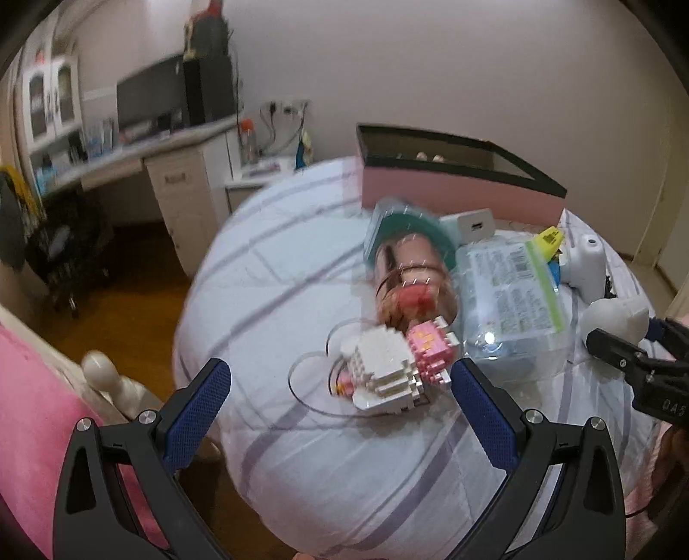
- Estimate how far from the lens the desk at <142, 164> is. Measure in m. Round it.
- 0.82 m
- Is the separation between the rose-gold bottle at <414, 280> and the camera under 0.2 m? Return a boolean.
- True
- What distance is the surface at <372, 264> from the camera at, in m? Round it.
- 0.18 m
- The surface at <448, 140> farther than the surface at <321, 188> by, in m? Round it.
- 0.10 m
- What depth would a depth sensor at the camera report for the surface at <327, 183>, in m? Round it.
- 0.32 m
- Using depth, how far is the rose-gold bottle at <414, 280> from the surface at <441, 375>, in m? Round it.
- 0.05 m
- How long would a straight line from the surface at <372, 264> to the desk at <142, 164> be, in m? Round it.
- 1.17 m
